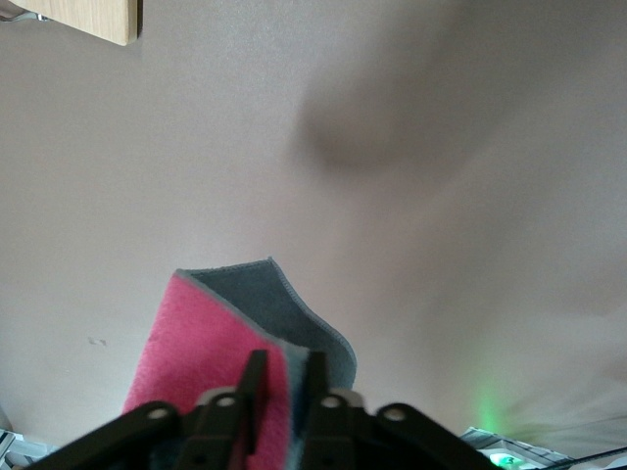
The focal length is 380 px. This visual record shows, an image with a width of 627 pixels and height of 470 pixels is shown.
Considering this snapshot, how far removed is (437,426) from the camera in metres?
0.105

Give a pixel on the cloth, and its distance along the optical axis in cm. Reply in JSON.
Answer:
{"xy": [205, 339], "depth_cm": 16.3}

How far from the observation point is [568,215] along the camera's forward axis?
0.335m

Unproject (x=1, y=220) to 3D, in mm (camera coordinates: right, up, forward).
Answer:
(-379, 19, 453)

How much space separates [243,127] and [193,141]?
0.051 m

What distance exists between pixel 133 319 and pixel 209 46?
426 millimetres

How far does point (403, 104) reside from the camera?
29.2 cm

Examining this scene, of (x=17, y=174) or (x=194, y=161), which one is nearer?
(x=194, y=161)

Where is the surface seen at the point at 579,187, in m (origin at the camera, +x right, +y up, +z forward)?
(0.222, 0.041, 0.316)

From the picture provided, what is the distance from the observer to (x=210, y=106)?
316mm

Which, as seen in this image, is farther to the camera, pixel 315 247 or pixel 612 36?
pixel 315 247

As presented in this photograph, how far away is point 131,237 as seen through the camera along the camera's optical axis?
43.7 cm

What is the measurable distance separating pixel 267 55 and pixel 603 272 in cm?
37.6

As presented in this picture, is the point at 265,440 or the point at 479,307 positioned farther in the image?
the point at 479,307

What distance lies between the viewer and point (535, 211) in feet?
1.110

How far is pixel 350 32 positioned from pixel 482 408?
0.571 meters

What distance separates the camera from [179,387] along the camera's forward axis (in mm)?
156

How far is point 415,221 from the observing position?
1.197 ft
